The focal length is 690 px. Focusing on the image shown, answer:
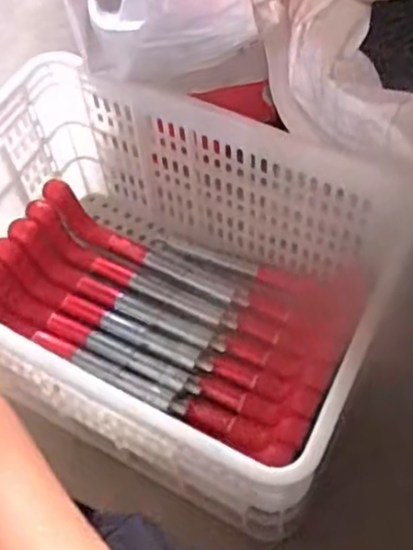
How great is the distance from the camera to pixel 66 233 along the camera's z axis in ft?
3.280

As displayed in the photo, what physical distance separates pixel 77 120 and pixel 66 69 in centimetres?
10.1

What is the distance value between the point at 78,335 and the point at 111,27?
0.411 meters

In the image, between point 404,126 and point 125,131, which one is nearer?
point 404,126

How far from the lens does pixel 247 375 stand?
910 mm

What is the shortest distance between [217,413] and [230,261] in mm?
231

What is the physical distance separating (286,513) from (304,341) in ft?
0.767

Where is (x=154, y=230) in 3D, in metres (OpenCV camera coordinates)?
(-0.080, -0.071, 1.066)

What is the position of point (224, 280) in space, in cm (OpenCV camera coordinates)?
(2.5, 0.6, 97.3)

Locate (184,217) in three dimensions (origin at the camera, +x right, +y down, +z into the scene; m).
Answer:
(-0.034, -0.088, 1.035)

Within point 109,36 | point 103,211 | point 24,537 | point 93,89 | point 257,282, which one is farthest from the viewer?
point 103,211

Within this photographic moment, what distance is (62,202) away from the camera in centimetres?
99.9

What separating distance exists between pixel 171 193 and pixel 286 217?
194mm

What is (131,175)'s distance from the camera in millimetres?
1030

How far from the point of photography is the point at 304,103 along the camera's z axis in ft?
2.501

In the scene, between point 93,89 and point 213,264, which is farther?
point 213,264

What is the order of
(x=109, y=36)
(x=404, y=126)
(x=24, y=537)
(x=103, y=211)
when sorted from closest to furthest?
(x=24, y=537) → (x=404, y=126) → (x=109, y=36) → (x=103, y=211)

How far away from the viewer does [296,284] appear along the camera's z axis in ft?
3.206

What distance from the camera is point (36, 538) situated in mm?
271

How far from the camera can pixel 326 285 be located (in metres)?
0.960

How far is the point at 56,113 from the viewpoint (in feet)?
3.106

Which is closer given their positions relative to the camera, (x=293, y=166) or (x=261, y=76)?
(x=293, y=166)

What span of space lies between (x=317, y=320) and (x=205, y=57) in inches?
15.22
